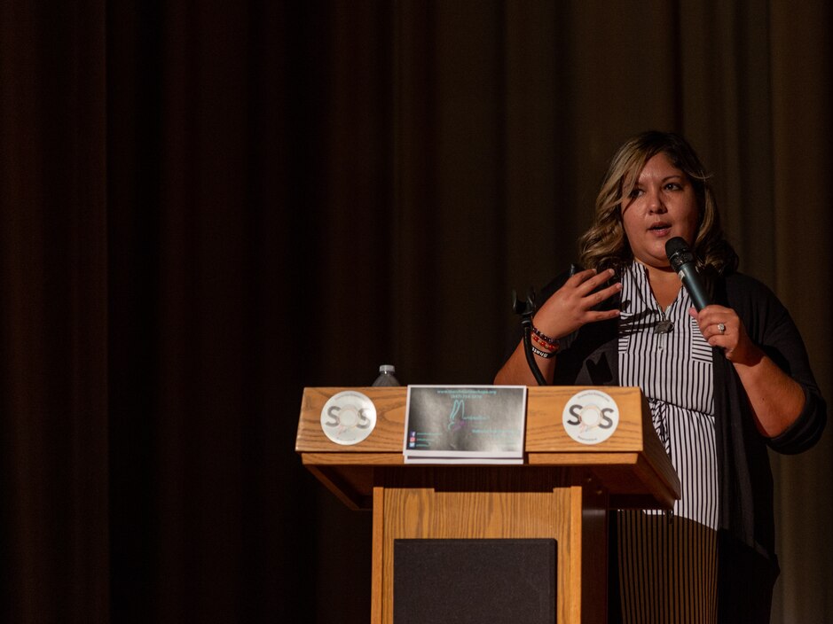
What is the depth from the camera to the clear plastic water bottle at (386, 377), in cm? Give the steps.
Edge pixels: (372, 384), (401, 384)
Physical span parallel to the image plane ~ 5.2 cm
Apparent span = 401 - 372 = 29 px
Focal length ~ 3860 px
Distance = focal length * physical span / apparent span = 3860 * 5.2 / 29 = 692.1 cm
